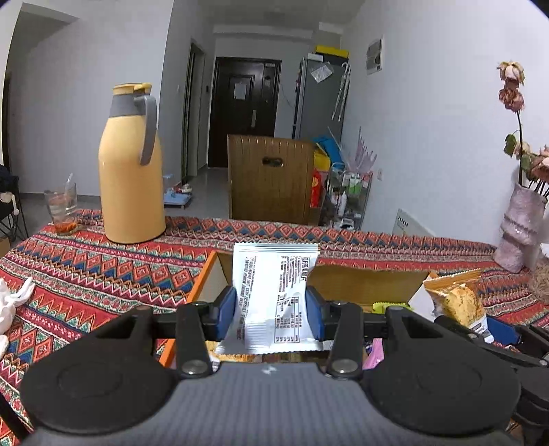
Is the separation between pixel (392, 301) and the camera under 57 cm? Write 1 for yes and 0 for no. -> 1
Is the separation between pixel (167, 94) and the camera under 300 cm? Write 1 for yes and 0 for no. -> 1
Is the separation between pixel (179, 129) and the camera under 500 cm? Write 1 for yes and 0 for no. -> 1
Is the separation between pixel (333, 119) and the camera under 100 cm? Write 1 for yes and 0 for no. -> 0
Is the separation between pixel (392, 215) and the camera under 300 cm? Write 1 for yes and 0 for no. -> 1
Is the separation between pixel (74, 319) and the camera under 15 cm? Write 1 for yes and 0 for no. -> 0
